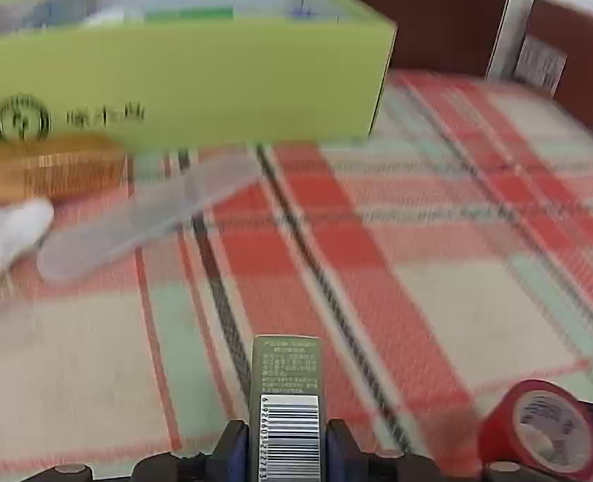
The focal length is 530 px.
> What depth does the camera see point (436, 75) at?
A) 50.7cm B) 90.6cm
A
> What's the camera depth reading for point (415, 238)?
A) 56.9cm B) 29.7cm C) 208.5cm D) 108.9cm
B
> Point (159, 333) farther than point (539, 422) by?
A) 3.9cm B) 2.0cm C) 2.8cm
A
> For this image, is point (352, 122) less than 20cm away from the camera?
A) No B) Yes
A
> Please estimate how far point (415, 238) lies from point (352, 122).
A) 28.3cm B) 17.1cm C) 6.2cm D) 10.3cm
D
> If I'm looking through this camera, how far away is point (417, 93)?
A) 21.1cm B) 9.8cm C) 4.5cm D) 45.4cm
D
